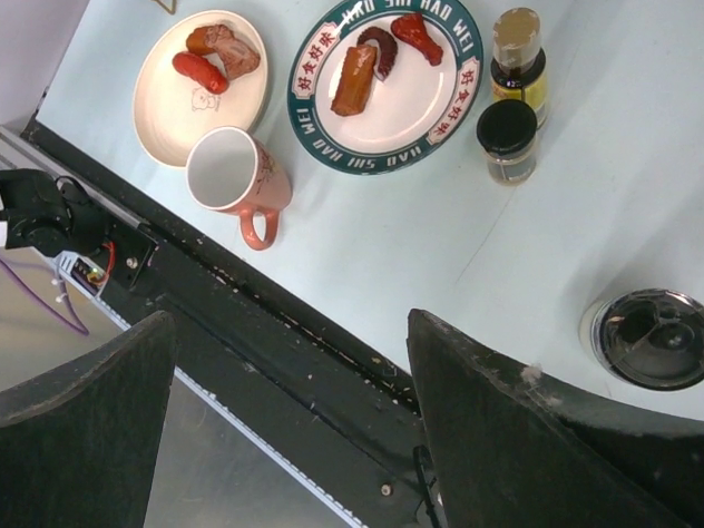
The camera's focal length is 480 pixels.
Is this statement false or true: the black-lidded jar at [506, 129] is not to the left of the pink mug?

True.

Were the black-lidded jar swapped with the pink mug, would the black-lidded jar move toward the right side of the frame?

No.

